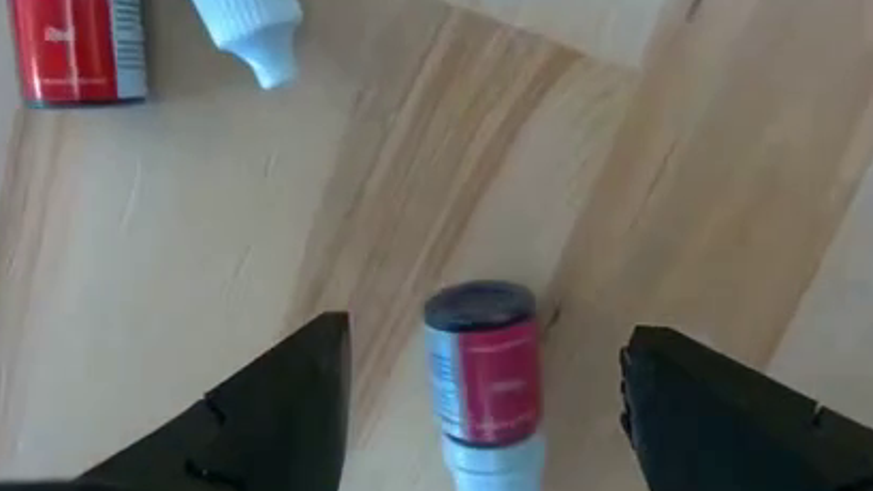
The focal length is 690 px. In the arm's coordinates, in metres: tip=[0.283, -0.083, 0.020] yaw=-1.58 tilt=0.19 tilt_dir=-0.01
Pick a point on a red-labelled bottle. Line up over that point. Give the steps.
Red-labelled bottle: at (485, 396)
Spot straight below the gripper: (491, 337)
Gap right in the picture ≈ -0.001 m
Gap up in the picture ≈ -0.011 m
Picture right, in the arm's axes = (cos(yaw), sin(yaw)) = (cos(-1.58), sin(-1.58)) = (-0.009, -1.000)
Picture up, in the arm's axes = (-sin(yaw), cos(yaw)) = (1.000, -0.009)
Move = gap right × picture right + gap up × picture up = -0.001 × (-0.009, -1.000) + (-0.011) × (1.000, -0.009) = (-0.011, 0.001) m
Target = tip + move = (0.283, -0.083) + (-0.011, 0.001) = (0.272, -0.082) m
Length of the move = √((-0.011)² + 0.001²) = 0.011 m
Lined up to begin with (within 0.02 m)? 0.011 < 0.02, so yes
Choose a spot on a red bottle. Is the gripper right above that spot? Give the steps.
Red bottle: at (73, 9)
Spot straight below the gripper: (491, 337)
Gap right in the picture ≈ -0.063 m
Gap up in the picture ≈ 0.052 m
Picture right, in the arm's axes = (cos(yaw), sin(yaw)) = (cos(-1.58), sin(-1.58)) = (-0.009, -1.000)
Picture up, in the arm's axes = (-sin(yaw), cos(yaw)) = (1.000, -0.009)
Move = gap right × picture right + gap up × picture up = -0.063 × (-0.009, -1.000) + 0.052 × (1.000, -0.009) = (0.053, 0.063) m
Target = tip + move = (0.283, -0.083) + (0.053, 0.063) = (0.336, -0.020) m
Length of the move = √(0.053² + 0.063²) = 0.082 m
Lined up (within 0.02 m)? 0.082 ≥ 0.02, so no
